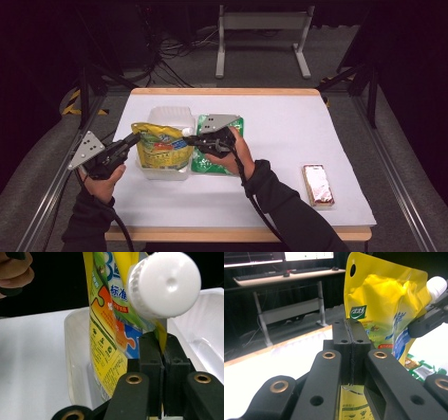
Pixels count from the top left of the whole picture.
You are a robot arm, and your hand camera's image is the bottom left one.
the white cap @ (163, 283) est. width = 30 mm
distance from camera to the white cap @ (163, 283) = 76 mm
